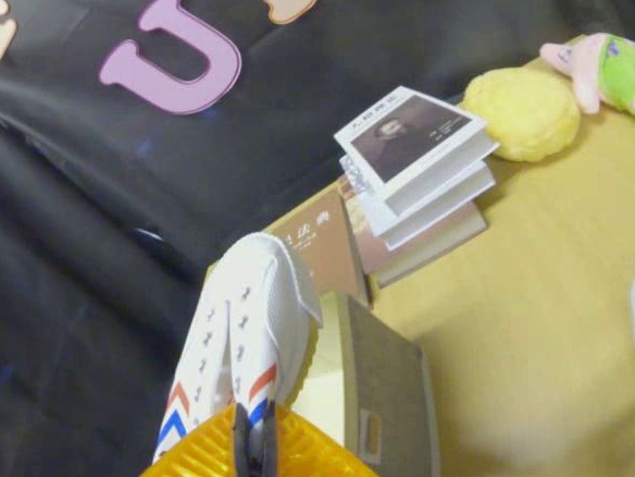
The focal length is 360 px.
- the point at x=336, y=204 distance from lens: 60 cm
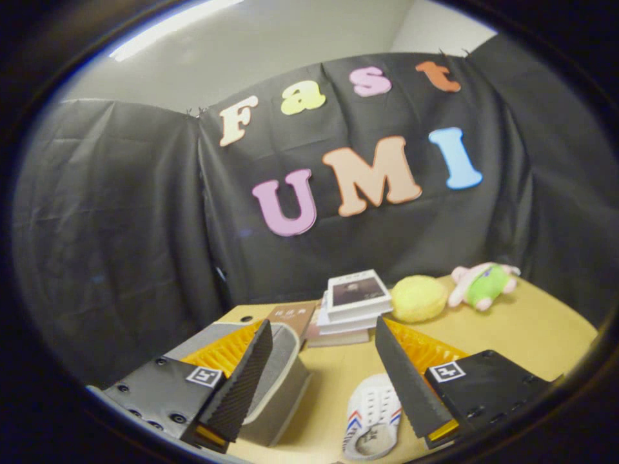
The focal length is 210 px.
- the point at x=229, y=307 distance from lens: 104 cm
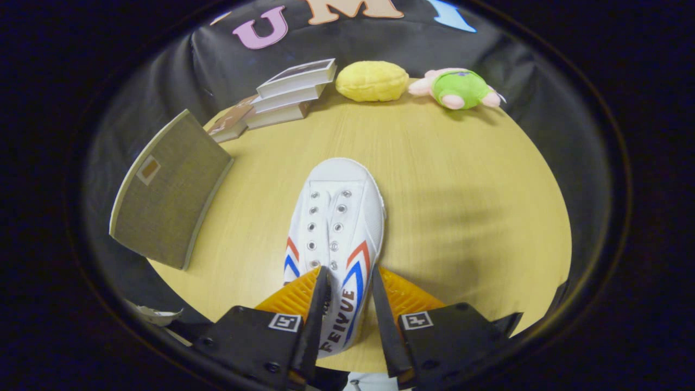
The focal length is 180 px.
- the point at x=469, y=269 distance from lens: 15 cm
